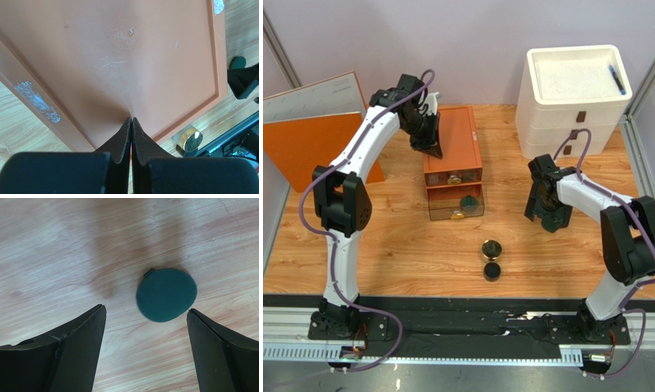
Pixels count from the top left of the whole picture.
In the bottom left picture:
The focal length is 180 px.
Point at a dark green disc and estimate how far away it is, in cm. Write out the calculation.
Pixel: (166, 295)
Edges: (136, 295), (196, 295)
Span in pixels = 196 − 136 = 60 px
Physical span ≈ 5.2 cm
Depth = focal length × physical span ÷ span in pixels = 180 × 5.2 ÷ 60 = 15.6 cm
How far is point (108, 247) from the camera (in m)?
0.135
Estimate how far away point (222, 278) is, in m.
0.157
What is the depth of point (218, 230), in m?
0.134
